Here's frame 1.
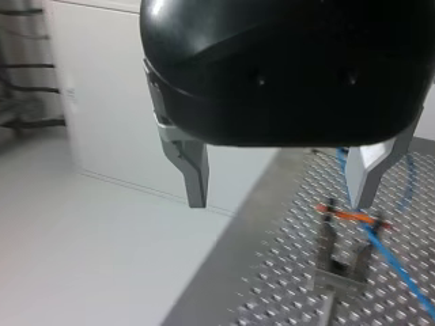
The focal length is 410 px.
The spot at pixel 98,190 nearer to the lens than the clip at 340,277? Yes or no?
no

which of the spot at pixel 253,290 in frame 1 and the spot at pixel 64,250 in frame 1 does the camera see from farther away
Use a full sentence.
Checking the spot at pixel 253,290 in frame 1 against the spot at pixel 64,250 in frame 1, the farther from the camera turns out to be the spot at pixel 64,250 in frame 1.

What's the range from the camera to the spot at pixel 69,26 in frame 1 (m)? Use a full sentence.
From where the picture was taken, the spot at pixel 69,26 in frame 1 is about 1.50 m away.

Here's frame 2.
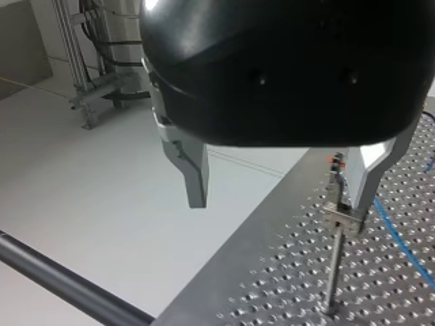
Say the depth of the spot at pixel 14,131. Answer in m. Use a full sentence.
The camera sees the spot at pixel 14,131 at a depth of 2.18 m.

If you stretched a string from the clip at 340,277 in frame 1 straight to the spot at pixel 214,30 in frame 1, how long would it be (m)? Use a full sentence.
The segment joining the clip at 340,277 in frame 1 and the spot at pixel 214,30 in frame 1 has a length of 0.20 m.

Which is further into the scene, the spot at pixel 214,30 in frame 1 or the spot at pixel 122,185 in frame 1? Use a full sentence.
Ranking the spot at pixel 214,30 in frame 1 and the spot at pixel 122,185 in frame 1 by depth, the farther comes out as the spot at pixel 122,185 in frame 1.

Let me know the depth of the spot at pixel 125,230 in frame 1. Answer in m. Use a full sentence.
The spot at pixel 125,230 in frame 1 has a depth from the camera of 1.54 m.

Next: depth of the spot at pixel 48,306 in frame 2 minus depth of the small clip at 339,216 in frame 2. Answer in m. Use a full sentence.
The camera's distance to the spot at pixel 48,306 in frame 2 is greater than its distance to the small clip at 339,216 in frame 2 by 1.00 m.

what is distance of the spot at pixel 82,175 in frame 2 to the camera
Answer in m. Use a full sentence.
In camera coordinates, the spot at pixel 82,175 in frame 2 has a depth of 1.82 m.

